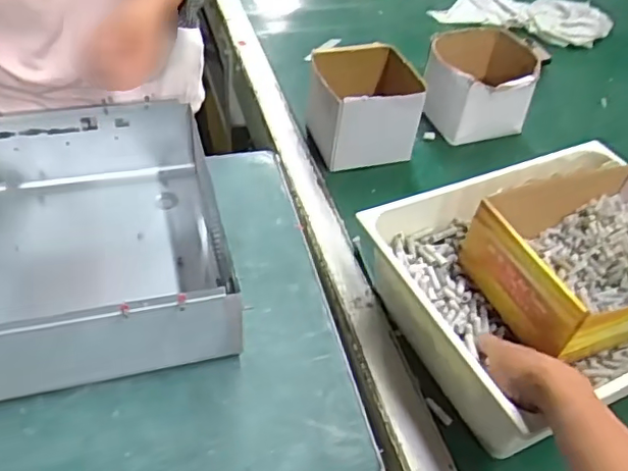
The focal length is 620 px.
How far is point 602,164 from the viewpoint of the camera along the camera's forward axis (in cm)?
73.4

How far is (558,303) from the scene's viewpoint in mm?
578

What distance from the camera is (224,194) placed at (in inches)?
32.74

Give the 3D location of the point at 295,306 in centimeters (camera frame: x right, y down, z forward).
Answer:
(-2.1, 8.0, 70.3)

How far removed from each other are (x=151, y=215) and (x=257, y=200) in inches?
5.44

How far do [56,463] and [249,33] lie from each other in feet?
2.792

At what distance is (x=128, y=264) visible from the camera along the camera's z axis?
28.99 inches

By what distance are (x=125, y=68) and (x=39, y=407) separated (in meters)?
0.354

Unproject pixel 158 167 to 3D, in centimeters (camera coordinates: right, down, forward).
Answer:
(-21.3, -9.3, 85.1)

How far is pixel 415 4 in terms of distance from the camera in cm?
133.4

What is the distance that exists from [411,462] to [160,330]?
26.3 centimetres

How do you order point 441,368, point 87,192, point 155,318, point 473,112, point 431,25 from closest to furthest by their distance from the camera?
1. point 155,318
2. point 441,368
3. point 87,192
4. point 473,112
5. point 431,25

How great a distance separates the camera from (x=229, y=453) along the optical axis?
1.889 feet

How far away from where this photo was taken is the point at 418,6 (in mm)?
1333

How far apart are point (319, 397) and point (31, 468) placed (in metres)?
0.272

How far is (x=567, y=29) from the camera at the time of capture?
47.99 inches

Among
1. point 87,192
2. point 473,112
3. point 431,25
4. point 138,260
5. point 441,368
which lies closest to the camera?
point 441,368

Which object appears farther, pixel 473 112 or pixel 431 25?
pixel 431 25

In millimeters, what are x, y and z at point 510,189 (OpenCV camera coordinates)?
(211, -50, 668)

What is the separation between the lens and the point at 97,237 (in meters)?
0.768

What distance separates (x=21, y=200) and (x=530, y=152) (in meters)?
0.715

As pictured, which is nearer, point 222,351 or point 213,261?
point 222,351

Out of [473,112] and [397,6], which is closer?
[473,112]
